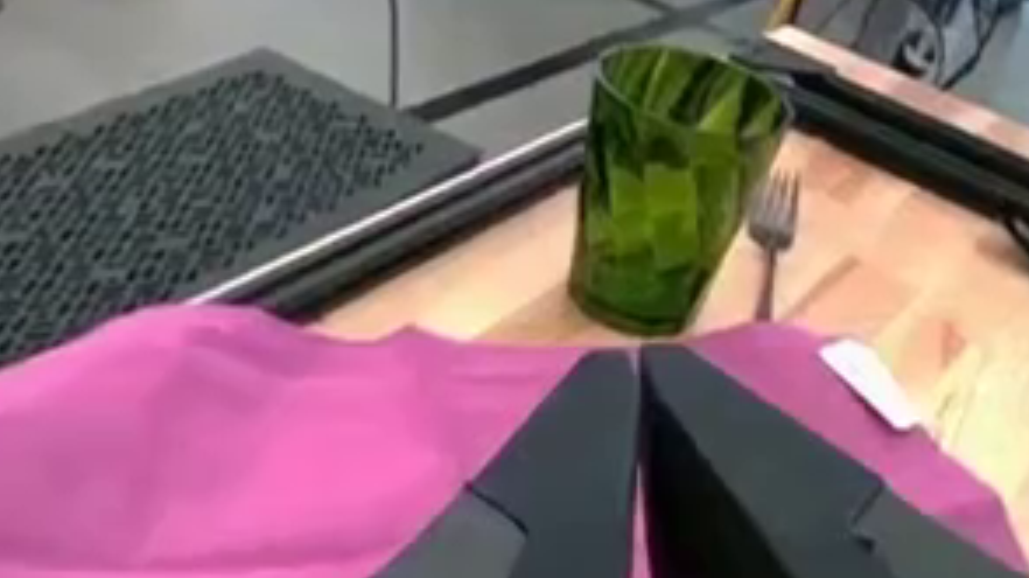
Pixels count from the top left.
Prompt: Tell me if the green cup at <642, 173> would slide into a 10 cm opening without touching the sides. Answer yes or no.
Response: Yes.

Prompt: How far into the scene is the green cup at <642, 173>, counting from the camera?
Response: 50.3 cm.

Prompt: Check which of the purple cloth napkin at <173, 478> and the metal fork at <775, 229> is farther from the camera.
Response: The metal fork.

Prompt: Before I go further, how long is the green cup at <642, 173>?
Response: 13.5 cm.

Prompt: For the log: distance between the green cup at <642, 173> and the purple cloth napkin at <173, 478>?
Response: 23.1 cm.

